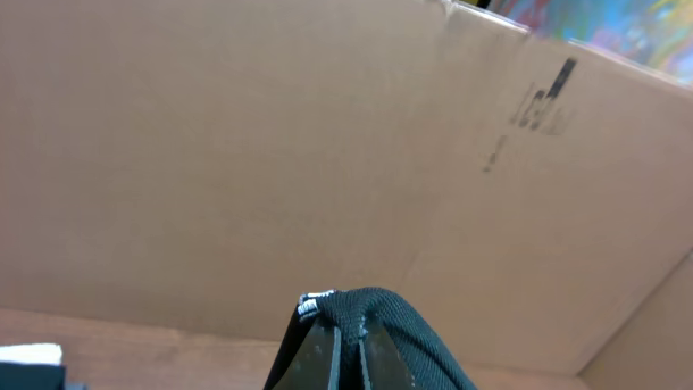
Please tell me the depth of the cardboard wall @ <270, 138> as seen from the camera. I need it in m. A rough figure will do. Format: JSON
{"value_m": 0.59}
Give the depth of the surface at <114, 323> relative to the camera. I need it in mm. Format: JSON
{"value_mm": 758}
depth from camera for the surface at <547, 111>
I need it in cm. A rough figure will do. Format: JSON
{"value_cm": 62}
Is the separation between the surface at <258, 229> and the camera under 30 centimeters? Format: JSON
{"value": false}
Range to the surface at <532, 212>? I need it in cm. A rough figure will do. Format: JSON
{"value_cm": 73}
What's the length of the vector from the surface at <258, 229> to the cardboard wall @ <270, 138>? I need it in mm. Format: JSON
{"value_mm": 183}
